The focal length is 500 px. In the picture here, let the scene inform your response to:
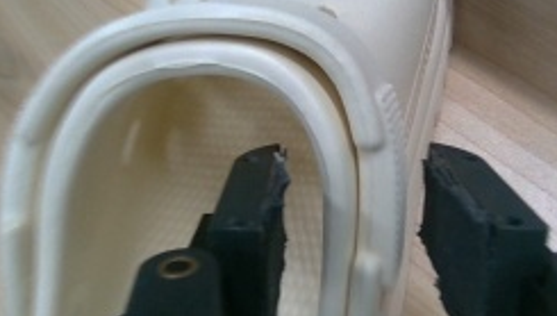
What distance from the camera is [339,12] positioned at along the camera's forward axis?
0.118 metres

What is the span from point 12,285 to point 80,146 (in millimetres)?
41

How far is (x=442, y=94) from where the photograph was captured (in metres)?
0.175

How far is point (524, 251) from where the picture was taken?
70mm

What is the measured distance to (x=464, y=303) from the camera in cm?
7.9

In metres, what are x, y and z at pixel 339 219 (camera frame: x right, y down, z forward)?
(0.011, 0.011, 0.088)

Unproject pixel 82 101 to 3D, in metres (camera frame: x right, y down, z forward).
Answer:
(-0.039, -0.012, 0.103)

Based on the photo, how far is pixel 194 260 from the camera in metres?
0.073

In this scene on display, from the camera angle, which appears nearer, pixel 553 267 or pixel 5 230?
pixel 553 267

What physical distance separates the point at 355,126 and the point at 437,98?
3.86 inches

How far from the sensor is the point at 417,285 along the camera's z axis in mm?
158

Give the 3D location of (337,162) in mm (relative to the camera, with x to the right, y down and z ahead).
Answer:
(10, 1, 86)

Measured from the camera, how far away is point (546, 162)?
16.0 cm

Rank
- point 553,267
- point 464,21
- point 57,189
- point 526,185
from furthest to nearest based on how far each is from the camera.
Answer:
point 464,21, point 526,185, point 57,189, point 553,267

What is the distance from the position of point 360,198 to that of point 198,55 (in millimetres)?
37

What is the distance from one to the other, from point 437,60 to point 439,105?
0.062ft

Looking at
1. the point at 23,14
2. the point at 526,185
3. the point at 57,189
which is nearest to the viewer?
the point at 57,189

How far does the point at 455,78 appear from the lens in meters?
0.180

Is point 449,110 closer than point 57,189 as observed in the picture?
No

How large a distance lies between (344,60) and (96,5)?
20.1 cm

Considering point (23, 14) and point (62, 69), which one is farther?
point (23, 14)

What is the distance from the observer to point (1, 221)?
11.7cm
